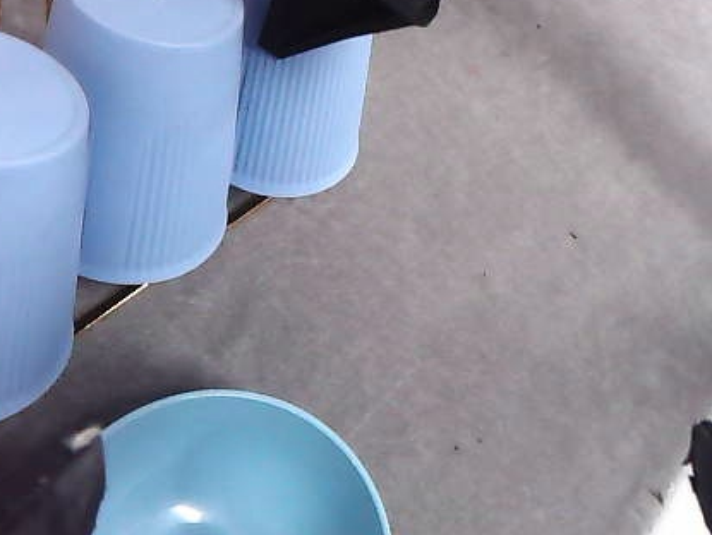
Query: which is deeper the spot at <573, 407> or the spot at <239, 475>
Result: spot at <573, 407>
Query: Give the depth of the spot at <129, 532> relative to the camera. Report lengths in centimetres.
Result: 29.8
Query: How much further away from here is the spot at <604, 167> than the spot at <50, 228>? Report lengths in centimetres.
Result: 29.8
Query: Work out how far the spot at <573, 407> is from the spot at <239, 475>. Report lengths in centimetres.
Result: 19.4
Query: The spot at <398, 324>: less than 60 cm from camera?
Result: Yes
